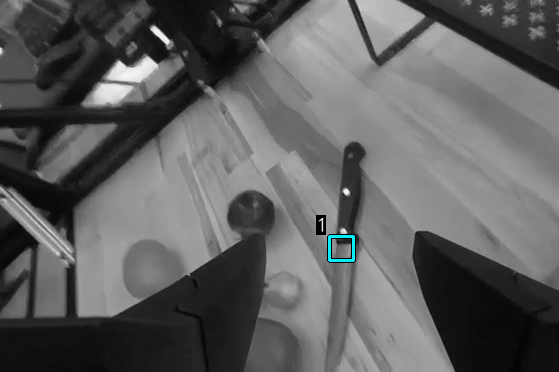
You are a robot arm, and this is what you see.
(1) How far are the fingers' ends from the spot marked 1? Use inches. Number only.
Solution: 7.8
